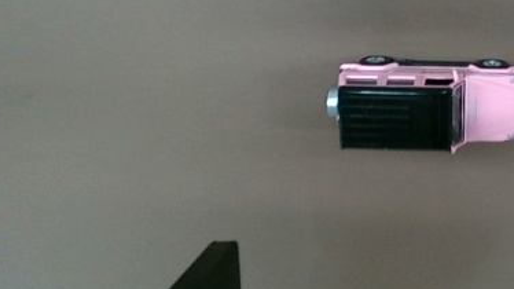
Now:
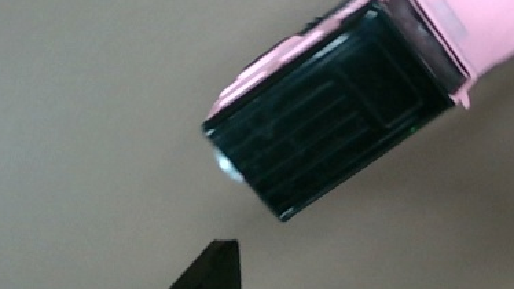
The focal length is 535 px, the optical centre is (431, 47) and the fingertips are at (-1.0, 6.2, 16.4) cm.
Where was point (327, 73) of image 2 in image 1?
[408, 103]
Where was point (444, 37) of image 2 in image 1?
[465, 118]
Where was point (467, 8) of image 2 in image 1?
[483, 112]
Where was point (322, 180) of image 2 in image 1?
[373, 144]
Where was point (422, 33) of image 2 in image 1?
[457, 110]
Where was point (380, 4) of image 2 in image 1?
[450, 90]
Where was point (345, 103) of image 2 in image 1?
[406, 120]
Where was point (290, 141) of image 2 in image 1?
[372, 119]
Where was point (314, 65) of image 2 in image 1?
[404, 96]
